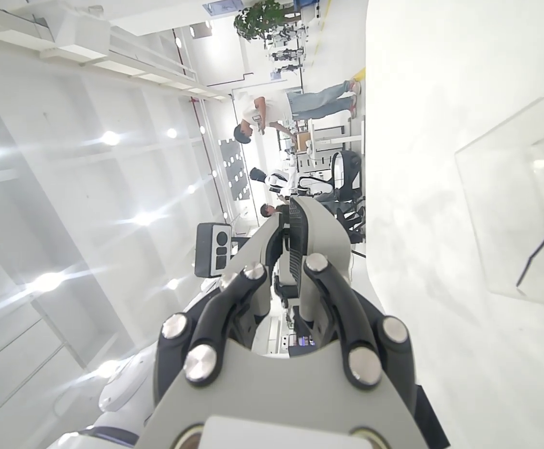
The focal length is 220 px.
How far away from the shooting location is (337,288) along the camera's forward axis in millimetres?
77

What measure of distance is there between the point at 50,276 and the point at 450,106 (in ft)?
14.850

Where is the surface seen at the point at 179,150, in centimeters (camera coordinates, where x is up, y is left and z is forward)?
(174.3, 211.9, 501.0)

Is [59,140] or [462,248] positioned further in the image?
[59,140]

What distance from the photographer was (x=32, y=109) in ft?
9.906

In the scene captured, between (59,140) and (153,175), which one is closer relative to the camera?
(59,140)

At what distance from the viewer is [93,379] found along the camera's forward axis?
12.368ft

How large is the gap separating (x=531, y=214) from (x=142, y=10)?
19.163ft

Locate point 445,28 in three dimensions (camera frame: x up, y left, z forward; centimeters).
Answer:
(18.3, -16.2, 17.8)

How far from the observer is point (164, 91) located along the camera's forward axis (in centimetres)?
479.2

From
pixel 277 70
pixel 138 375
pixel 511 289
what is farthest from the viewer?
pixel 277 70

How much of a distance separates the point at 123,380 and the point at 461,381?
0.586m

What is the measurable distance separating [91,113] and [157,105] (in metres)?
1.358

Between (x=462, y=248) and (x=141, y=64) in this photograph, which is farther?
(x=141, y=64)

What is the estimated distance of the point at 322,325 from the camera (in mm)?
87

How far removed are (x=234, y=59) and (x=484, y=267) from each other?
276.98 inches

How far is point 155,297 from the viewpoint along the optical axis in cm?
428.1

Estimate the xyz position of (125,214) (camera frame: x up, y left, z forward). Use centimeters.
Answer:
(18.7, 252.7, 390.1)

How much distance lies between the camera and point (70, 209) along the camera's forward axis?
129.68 inches

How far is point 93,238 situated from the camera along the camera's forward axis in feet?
11.484

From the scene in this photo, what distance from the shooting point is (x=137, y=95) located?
4282 mm

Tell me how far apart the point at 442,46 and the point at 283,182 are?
285.2 centimetres

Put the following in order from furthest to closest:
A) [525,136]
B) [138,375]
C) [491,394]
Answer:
[138,375]
[491,394]
[525,136]
